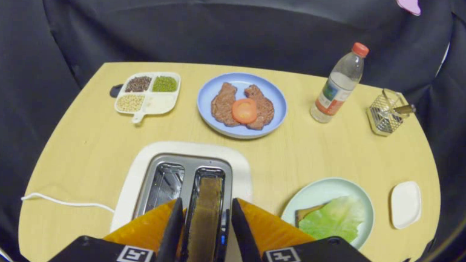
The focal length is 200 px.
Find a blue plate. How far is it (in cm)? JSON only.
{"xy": [242, 80], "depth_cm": 50.3}
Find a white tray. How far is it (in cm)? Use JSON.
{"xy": [159, 101], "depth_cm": 44.3}
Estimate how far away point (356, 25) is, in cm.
48.1
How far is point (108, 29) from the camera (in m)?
0.554
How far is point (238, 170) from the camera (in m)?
0.173
